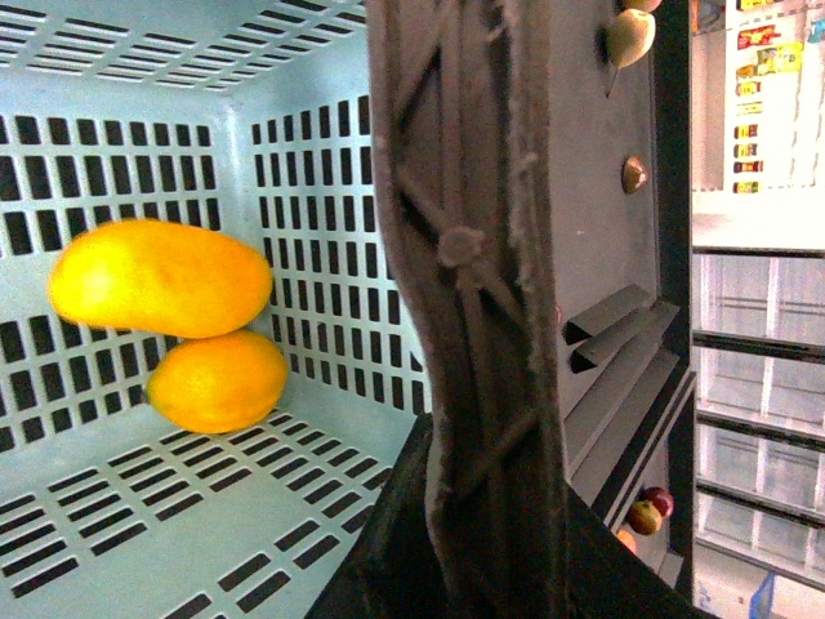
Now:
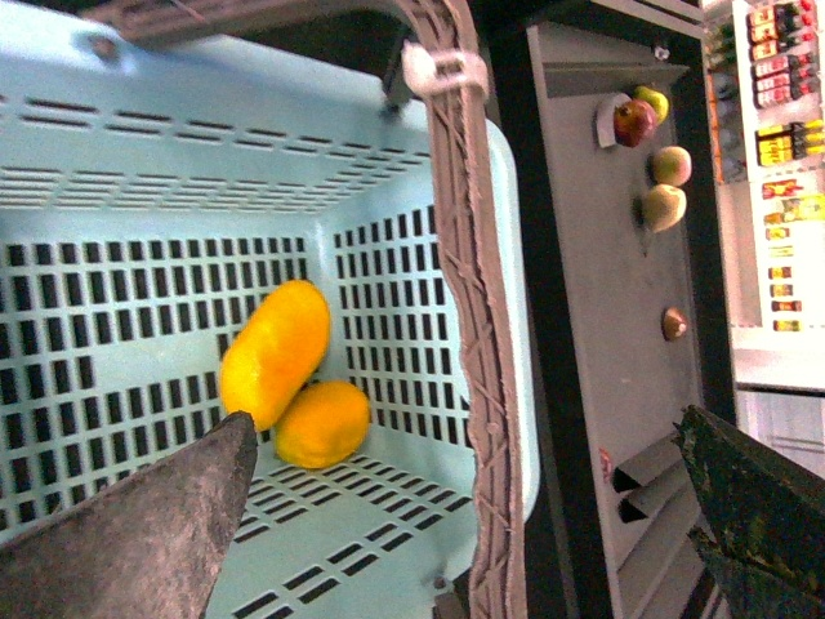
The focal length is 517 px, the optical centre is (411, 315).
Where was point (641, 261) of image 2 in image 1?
[602, 102]
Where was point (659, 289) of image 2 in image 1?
[620, 135]
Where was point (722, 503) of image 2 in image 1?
on the gripper
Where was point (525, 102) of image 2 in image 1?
out of view
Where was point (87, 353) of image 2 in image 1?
out of view
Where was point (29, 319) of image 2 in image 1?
out of view
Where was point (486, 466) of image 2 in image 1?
moved
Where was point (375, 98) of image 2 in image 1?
out of view
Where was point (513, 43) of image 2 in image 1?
out of view
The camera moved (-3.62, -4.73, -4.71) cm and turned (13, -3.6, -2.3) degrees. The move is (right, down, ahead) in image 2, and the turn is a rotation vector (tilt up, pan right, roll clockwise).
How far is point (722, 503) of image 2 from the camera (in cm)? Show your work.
In image 1: it moves with the camera, so can't triangulate
Estimated depth ≈ 8.8 cm
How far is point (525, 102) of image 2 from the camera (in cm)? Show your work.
In image 1: out of view, so can't triangulate
Estimated depth ≈ 63.1 cm
